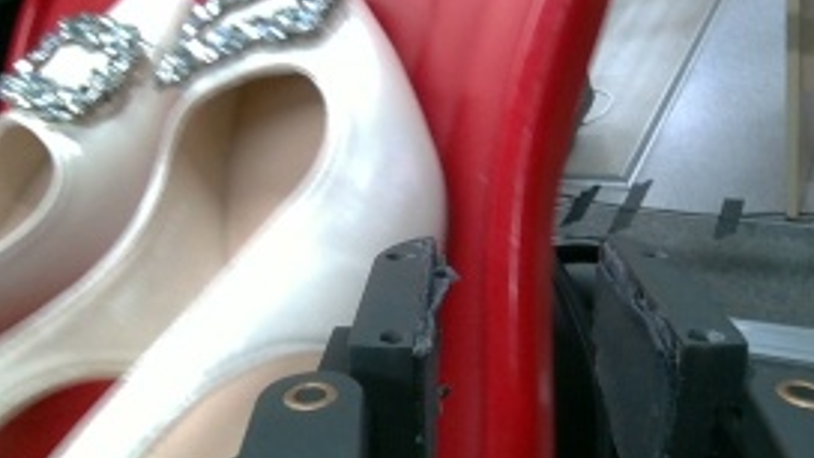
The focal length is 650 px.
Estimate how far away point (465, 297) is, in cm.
16.4
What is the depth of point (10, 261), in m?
0.193
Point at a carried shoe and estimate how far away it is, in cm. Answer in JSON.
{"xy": [31, 175], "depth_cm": 24.1}
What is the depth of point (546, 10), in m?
0.171
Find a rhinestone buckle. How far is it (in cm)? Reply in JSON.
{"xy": [91, 31], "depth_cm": 21.9}
